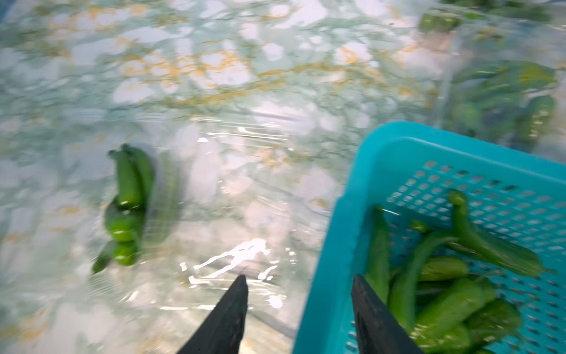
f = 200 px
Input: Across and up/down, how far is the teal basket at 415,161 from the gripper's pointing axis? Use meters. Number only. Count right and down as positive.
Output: 0.089, -0.029
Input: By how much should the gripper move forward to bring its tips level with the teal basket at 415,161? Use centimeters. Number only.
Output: 7.3
